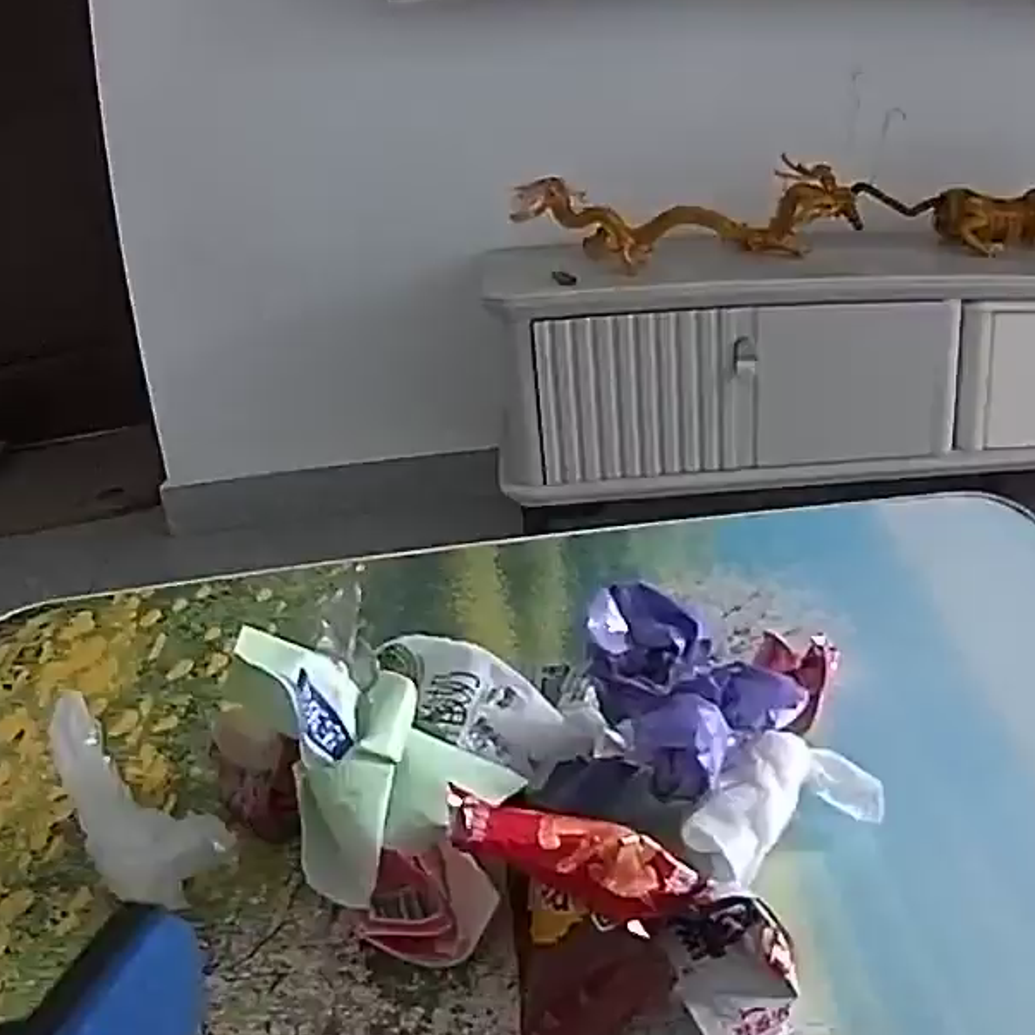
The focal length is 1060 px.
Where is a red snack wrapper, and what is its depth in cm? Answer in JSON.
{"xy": [616, 870], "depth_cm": 28.0}
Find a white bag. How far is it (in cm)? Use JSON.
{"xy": [146, 848], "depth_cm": 31.7}
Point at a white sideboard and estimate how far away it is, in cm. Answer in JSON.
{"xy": [863, 358], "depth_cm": 139.0}
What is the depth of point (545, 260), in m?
1.45
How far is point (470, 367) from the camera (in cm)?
161.4
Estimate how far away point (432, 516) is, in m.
1.63
